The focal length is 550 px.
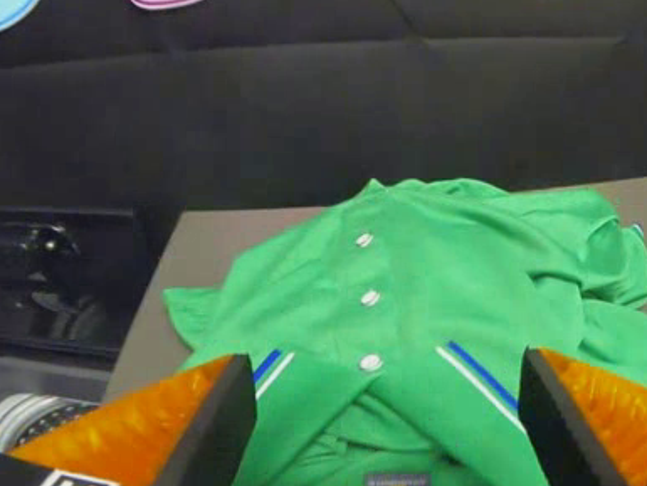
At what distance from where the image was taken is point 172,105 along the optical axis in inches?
28.17

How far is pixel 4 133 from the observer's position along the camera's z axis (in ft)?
2.418

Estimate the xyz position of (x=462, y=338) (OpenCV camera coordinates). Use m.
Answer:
(0.061, 0.052, 0.243)

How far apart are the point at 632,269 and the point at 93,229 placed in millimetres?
419

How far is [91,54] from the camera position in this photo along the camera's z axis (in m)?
0.663

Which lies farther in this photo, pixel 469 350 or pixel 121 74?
pixel 121 74

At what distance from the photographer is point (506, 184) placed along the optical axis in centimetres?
82.0

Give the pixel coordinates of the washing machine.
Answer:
(12, 407)

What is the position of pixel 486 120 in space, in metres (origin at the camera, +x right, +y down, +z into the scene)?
(0.233, -0.197, 0.744)

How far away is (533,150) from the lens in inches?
30.77

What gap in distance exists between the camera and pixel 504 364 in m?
0.231

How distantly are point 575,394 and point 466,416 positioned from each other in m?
0.107

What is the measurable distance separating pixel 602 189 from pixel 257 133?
0.492 metres

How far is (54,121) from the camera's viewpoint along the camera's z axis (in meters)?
0.728

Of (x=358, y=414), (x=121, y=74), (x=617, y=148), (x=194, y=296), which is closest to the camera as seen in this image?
(x=358, y=414)

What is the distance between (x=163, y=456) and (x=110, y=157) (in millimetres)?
747

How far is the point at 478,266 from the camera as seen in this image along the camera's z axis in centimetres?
27.9

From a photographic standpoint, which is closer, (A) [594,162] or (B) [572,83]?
(B) [572,83]
